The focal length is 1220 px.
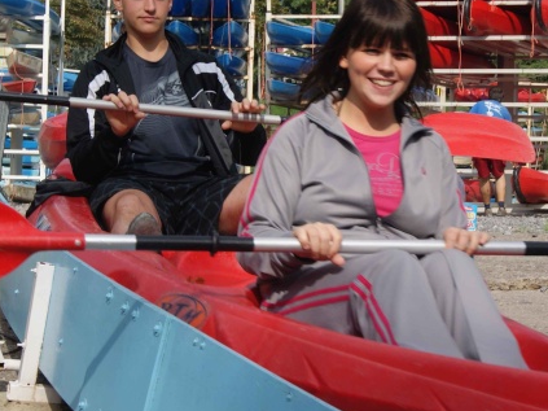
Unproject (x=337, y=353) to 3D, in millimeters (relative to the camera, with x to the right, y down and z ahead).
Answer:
(135, 314, 2610)

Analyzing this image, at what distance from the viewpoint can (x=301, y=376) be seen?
8.81 ft

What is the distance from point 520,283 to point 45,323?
359 cm

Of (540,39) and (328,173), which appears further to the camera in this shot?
(540,39)

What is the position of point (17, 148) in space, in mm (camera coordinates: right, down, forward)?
(-3244, -727, 15792)

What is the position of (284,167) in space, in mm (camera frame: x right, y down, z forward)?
(28, -100, 3255)

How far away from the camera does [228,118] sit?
15.1 feet

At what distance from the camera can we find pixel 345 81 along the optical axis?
357 centimetres

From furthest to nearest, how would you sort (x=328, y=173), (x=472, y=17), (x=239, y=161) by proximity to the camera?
(x=472, y=17)
(x=239, y=161)
(x=328, y=173)

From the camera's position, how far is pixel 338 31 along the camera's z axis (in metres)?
3.53

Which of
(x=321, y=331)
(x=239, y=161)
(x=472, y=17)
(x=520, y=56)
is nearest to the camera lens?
(x=321, y=331)

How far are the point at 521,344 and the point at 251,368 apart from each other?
30.8 inches

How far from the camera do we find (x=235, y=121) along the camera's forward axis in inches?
187

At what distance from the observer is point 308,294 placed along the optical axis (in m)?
3.08

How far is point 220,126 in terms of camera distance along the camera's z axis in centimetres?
499

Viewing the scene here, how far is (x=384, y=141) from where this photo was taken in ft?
11.4

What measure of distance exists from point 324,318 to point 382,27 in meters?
0.87

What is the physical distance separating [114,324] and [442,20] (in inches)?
427

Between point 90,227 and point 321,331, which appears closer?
point 321,331

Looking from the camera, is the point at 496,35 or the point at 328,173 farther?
the point at 496,35

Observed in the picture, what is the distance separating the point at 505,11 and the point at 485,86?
1.84 metres

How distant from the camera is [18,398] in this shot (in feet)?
12.7

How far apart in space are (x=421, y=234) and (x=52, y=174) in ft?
7.60
